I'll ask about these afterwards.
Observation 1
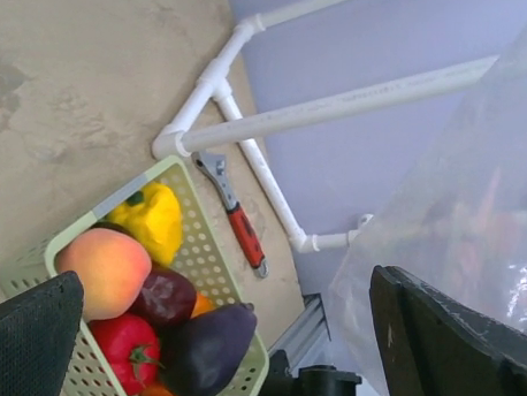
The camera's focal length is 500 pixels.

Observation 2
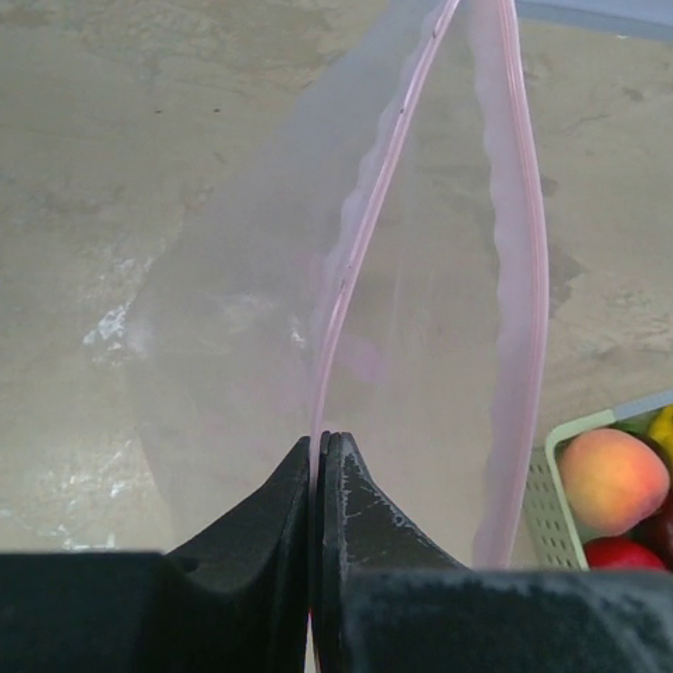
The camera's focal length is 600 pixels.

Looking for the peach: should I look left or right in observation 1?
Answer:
left
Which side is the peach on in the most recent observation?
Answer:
right
